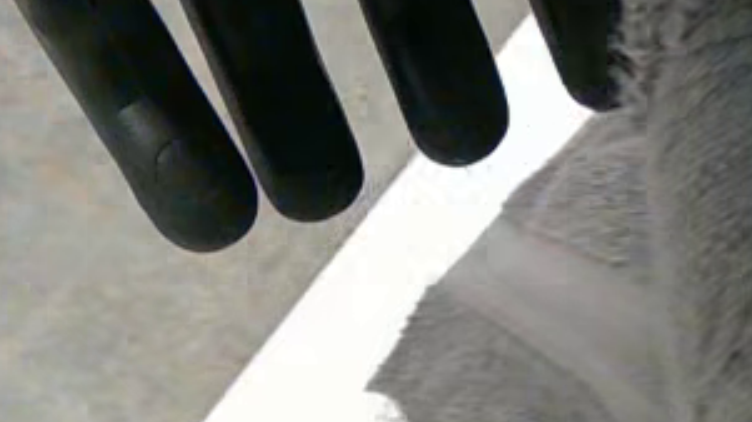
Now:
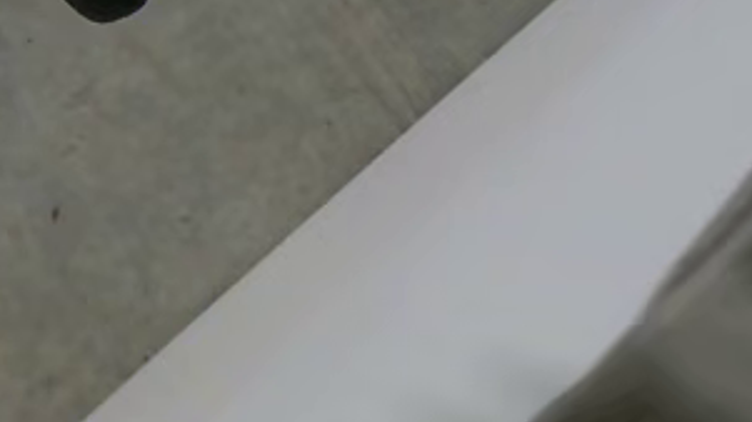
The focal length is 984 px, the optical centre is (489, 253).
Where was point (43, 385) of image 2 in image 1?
[268, 266]
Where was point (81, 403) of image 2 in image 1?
[302, 278]
